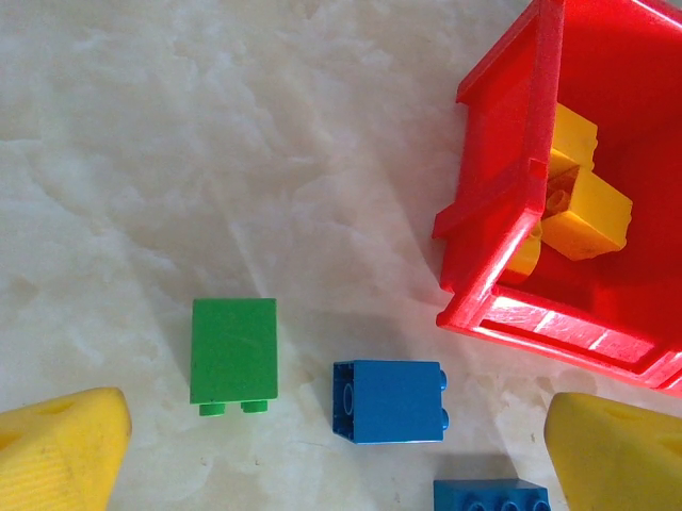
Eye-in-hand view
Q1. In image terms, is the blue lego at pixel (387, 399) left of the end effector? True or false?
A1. false

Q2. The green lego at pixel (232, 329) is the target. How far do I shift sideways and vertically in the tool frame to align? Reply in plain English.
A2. The alignment correction needed for the green lego at pixel (232, 329) in the gripper frame is 39 mm left and 21 mm down.

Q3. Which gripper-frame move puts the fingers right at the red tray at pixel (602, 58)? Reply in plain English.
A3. From the current fingertip position, the red tray is reached by moving 146 mm right, 71 mm up and 186 mm forward.

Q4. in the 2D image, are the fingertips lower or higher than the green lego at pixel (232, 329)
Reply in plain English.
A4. In the 2D image, the fingertips appear lower than the green lego at pixel (232, 329).

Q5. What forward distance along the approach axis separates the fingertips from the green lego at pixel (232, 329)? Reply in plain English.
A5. The forward offset of the green lego at pixel (232, 329) from the gripper's fingertips along the gripper's pointing direction is 61 mm.

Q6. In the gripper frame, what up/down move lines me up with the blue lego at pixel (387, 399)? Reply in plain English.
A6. The up/down offset of the blue lego at pixel (387, 399) from the tool axis, in the end effector's frame, is 52 mm down.

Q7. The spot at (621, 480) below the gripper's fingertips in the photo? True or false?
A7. True.

